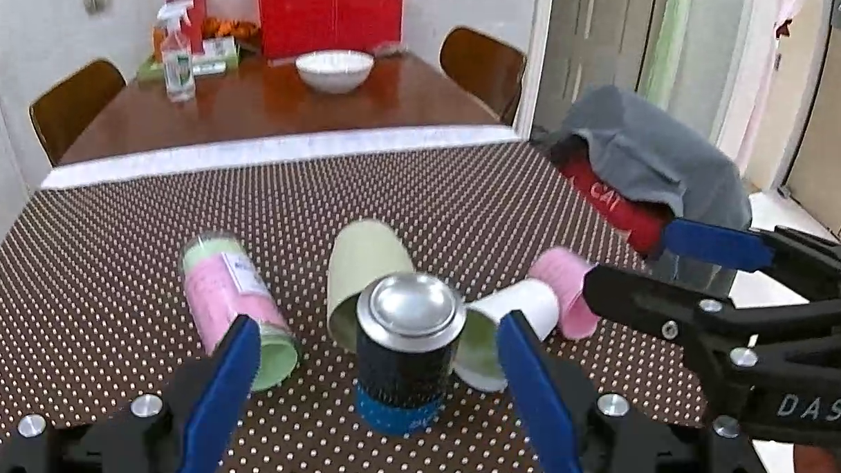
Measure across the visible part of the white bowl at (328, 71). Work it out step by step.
Physical size ~ 14.8 cm
Edge pixels: (298, 72), (370, 72)
Size in pixels = 370 - 298 = 72 px
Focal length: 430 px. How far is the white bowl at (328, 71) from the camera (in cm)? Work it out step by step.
Distance = focal length * physical size / size in pixels = 430 * 14.8 / 72 = 88.4 cm
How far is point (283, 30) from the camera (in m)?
1.10
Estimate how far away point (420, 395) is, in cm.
24.8
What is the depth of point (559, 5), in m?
2.13
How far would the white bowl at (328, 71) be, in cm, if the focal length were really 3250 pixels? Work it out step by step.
Distance = focal length * physical size / size in pixels = 3250 * 14.8 / 72 = 668.1 cm
